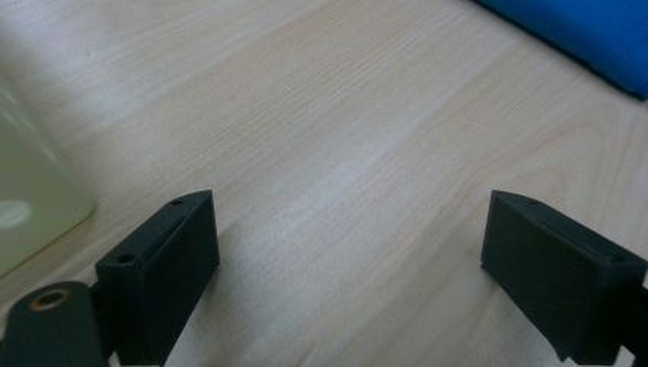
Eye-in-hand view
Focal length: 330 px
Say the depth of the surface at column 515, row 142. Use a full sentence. The depth of the surface at column 515, row 142 is 12.4 centimetres.
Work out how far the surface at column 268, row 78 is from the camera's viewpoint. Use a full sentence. The estimated depth of the surface at column 268, row 78 from the camera is 13.8 centimetres.
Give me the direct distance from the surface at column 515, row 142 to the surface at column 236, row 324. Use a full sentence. The distance of the surface at column 515, row 142 from the surface at column 236, row 324 is about 11.6 centimetres.
